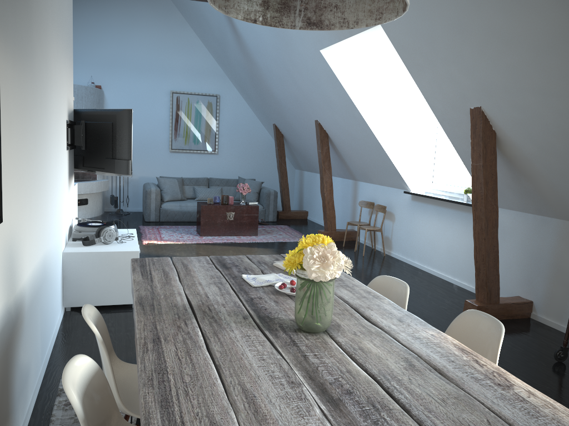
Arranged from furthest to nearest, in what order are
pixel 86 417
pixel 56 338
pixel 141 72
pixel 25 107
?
pixel 141 72, pixel 56 338, pixel 25 107, pixel 86 417

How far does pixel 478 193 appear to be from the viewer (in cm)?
426

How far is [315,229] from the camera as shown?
8744 mm

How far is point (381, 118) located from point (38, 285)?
452 cm

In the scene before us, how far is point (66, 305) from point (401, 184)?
434 centimetres

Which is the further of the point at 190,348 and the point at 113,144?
the point at 113,144

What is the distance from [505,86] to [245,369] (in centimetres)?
314

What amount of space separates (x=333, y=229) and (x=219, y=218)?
1794 mm

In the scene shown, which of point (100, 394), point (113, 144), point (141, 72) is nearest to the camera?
point (100, 394)

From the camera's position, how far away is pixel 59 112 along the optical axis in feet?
12.4

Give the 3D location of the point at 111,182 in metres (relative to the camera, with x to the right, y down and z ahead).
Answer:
(-3.28, -0.58, 9.36)

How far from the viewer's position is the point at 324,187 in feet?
25.0

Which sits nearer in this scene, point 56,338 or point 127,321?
point 56,338

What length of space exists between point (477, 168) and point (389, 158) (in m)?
2.12

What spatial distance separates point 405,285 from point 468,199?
10.4ft

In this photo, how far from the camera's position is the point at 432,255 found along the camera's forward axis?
19.7 feet

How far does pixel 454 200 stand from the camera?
17.9 feet

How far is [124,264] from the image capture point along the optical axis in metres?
4.20

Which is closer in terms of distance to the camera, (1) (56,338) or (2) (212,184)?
(1) (56,338)

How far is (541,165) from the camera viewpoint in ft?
13.0

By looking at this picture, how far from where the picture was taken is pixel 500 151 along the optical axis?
4.27 metres

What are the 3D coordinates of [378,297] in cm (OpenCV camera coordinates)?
(44, 40, 231)

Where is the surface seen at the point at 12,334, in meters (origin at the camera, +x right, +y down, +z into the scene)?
(-1.20, 0.54, 2.17)
